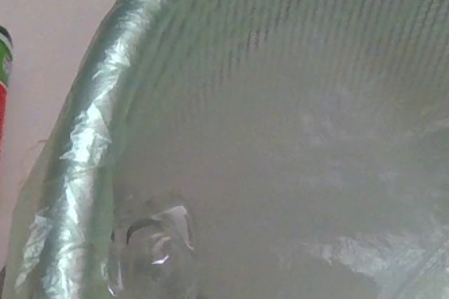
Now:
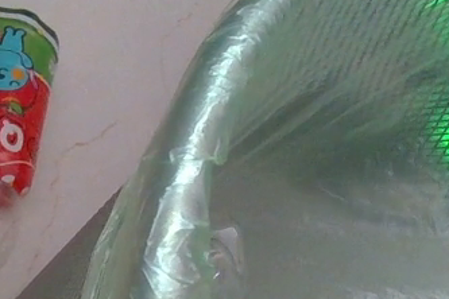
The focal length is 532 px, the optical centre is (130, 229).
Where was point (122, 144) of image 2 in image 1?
hidden
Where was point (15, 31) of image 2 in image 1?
out of view
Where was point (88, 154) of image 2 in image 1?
hidden
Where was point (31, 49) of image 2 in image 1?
out of view
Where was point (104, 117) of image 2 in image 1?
hidden
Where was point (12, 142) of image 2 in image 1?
out of view
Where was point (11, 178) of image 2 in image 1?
out of view
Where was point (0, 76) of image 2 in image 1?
out of view
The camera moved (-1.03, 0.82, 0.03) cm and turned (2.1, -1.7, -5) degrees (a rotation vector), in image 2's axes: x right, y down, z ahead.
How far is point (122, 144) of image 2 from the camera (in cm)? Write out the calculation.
In image 1: hidden, so can't triangulate
Estimated depth ≈ 42.4 cm
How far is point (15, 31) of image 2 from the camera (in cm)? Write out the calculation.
In image 1: out of view, so can't triangulate
Estimated depth ≈ 33.5 cm
